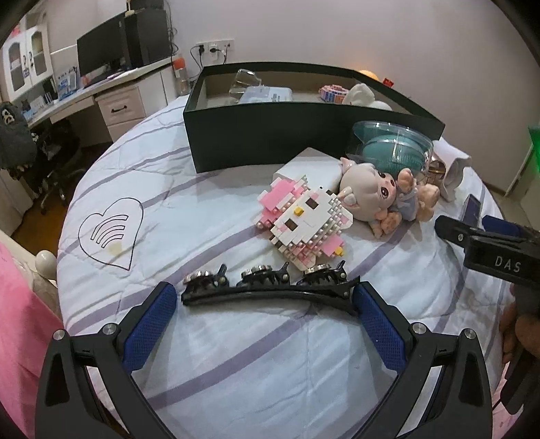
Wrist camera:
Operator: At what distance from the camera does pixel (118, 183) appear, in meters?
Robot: 0.152 m from the camera.
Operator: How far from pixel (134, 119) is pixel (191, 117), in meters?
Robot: My estimate is 1.039 m.
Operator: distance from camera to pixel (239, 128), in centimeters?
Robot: Approximately 14.2 cm.
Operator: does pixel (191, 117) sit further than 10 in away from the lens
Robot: No.
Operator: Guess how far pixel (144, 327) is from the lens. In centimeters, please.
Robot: Around 6.7 cm.
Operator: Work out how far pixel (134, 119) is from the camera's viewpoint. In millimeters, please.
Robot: 824 mm from the camera.
